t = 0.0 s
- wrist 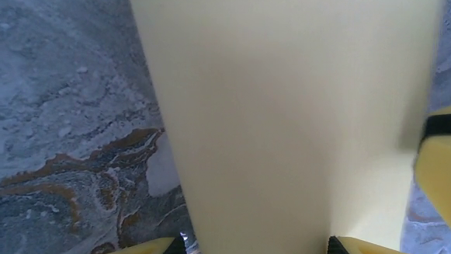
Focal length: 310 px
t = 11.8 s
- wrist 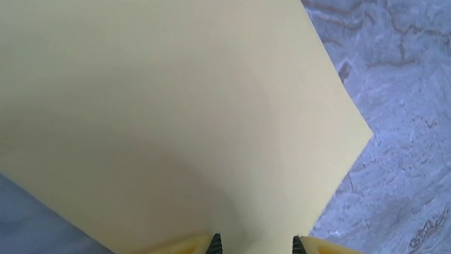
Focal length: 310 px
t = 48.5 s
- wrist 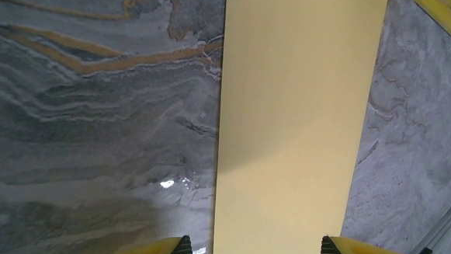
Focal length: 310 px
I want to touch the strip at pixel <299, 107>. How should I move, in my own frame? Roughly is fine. 17 mm to the right, 29 mm up, 49 mm forward
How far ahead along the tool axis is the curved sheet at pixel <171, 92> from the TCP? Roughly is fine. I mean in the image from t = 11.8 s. 10 mm
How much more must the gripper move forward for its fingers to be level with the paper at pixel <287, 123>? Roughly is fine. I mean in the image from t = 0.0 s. 16 mm
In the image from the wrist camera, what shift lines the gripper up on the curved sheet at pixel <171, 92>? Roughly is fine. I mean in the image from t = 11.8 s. 23 mm to the left, 48 mm up
